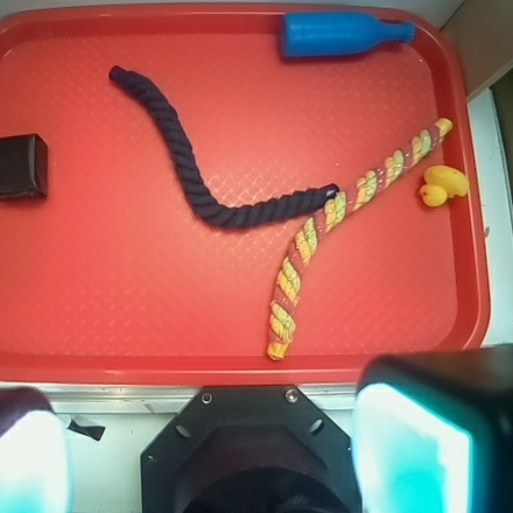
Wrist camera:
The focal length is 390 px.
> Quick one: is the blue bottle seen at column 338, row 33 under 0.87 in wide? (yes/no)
No
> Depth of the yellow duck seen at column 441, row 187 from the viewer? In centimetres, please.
~28.5 cm
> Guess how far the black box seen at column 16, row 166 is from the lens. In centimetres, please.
~27.6 cm
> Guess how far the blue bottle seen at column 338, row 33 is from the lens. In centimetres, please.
~29.2 cm
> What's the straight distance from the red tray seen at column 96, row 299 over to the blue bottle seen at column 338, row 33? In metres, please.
~0.278 m
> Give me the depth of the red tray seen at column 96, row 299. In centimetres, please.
~28.9 cm
